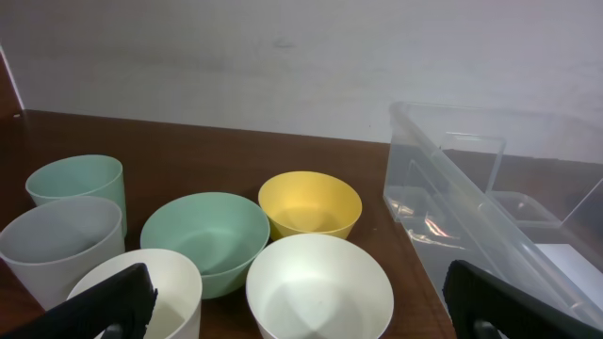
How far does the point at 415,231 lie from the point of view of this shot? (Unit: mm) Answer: ~350 millimetres.
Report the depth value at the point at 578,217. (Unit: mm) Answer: ~406 millimetres.
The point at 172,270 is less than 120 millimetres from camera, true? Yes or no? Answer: No.
